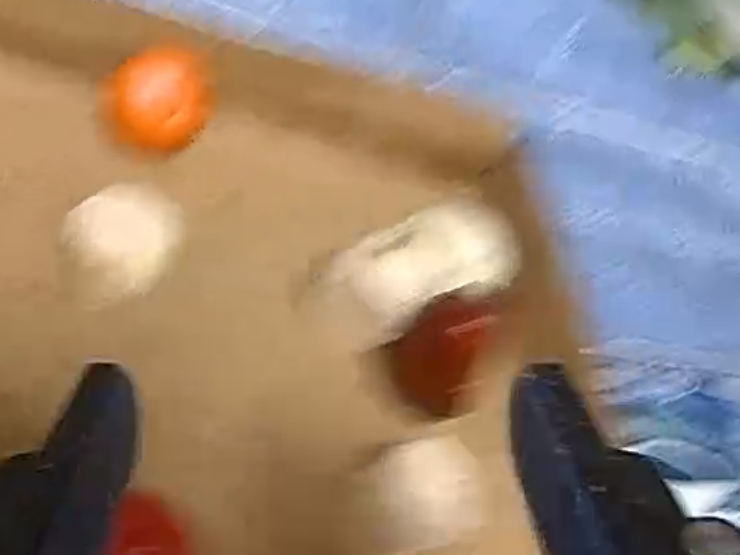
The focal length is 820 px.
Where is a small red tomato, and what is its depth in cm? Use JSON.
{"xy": [148, 546], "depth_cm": 15.1}
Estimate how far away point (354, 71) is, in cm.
29.2
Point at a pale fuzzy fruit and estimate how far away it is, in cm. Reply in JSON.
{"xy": [119, 233], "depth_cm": 21.8}
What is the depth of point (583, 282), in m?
0.313
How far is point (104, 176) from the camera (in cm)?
25.4
